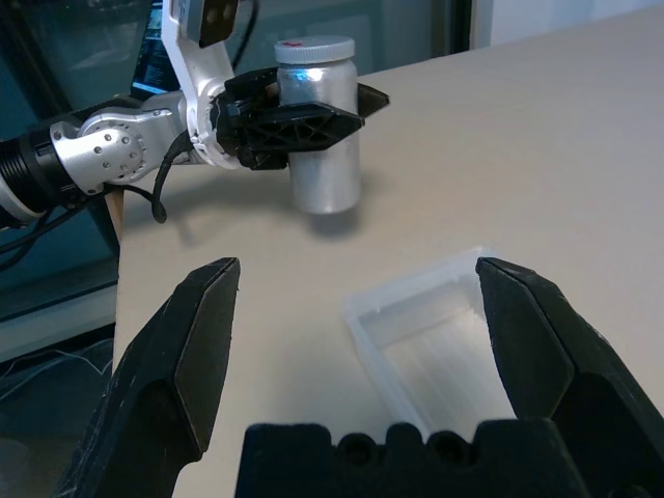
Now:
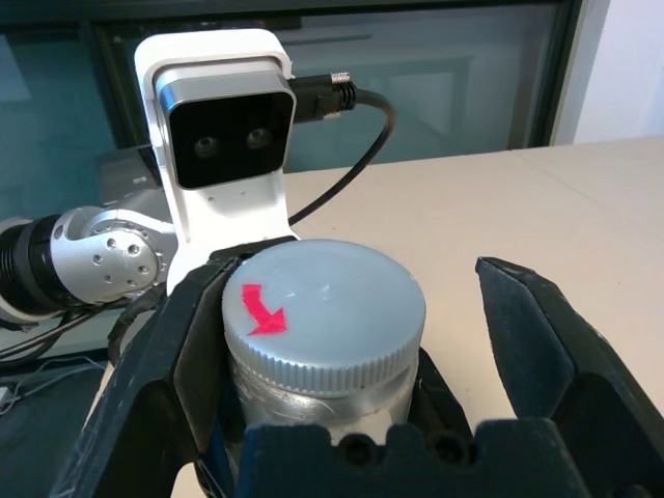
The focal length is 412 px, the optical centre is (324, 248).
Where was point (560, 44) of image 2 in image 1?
out of view
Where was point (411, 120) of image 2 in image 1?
hidden
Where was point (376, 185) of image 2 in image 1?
hidden
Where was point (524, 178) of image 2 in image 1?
[452, 76]
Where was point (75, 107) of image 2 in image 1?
out of view
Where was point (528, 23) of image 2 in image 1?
out of view
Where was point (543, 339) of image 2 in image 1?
on the gripper
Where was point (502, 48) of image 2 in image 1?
out of view
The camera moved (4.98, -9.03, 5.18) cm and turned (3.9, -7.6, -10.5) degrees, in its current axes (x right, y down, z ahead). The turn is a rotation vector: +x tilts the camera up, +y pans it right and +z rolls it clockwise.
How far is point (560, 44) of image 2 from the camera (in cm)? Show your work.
In image 1: out of view, so can't triangulate
Depth ~ 129.4 cm
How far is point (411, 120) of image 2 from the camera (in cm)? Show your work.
In image 1: hidden, so can't triangulate
Depth ~ 141.0 cm
